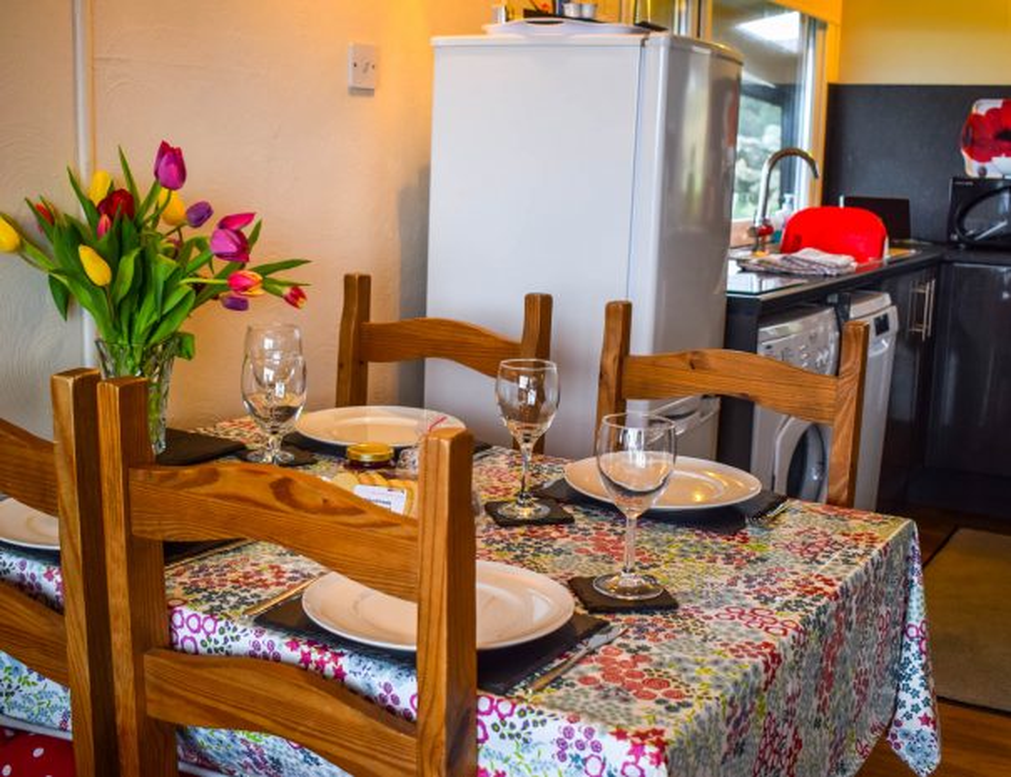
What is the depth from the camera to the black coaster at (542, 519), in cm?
158.8
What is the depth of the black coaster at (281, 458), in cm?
183.9
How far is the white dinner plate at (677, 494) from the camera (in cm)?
170.8
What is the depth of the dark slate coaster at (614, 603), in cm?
129.3
